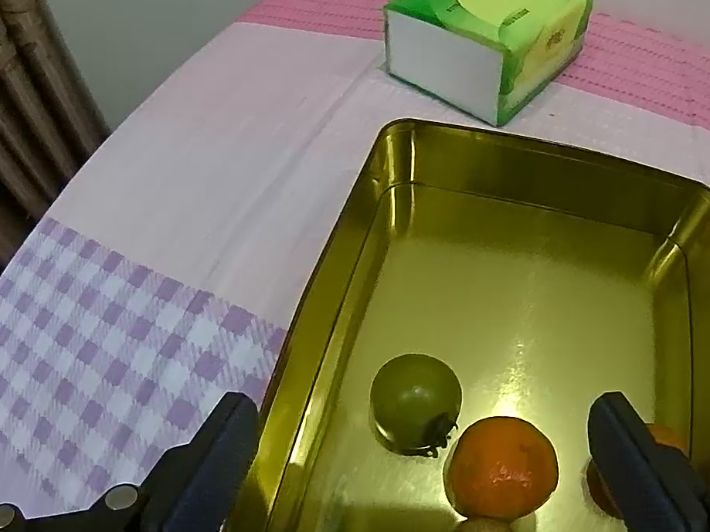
Is a green tomato visible? Return a boolean. true
Find the gold tin. Give the pixel, then the depth in m. [705, 238], 0.213m
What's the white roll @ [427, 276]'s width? I don't see a white roll.
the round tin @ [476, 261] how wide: I don't see a round tin.
At which pixel can you see a green tissue pack, and how far away, in m? [490, 38], 0.251m
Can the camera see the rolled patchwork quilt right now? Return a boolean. false
